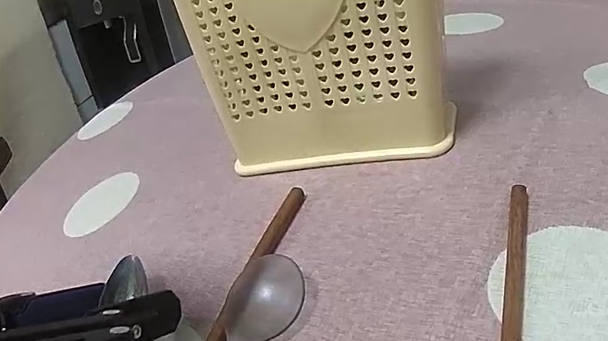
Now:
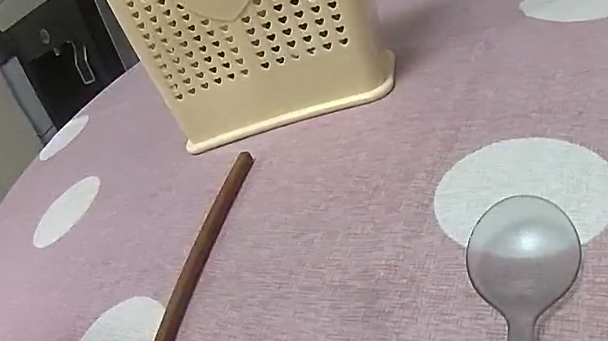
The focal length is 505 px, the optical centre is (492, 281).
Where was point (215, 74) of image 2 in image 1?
[276, 102]
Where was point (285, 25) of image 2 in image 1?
[355, 67]
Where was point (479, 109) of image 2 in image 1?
[539, 187]
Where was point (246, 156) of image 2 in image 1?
[299, 192]
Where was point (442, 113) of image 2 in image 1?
[501, 184]
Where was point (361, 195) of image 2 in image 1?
[415, 261]
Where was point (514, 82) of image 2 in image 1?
[574, 161]
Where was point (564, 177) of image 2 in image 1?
out of view
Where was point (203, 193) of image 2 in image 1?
[250, 222]
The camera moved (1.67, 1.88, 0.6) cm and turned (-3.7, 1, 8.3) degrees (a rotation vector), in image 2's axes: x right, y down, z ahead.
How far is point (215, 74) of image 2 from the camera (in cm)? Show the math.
Same point in image 1: (276, 102)
Lens distortion: too large to triangulate
Depth ≈ 22.6 cm
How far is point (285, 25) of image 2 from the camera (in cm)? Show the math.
Same point in image 1: (355, 67)
Lens distortion: too large to triangulate
Depth ≈ 21.3 cm
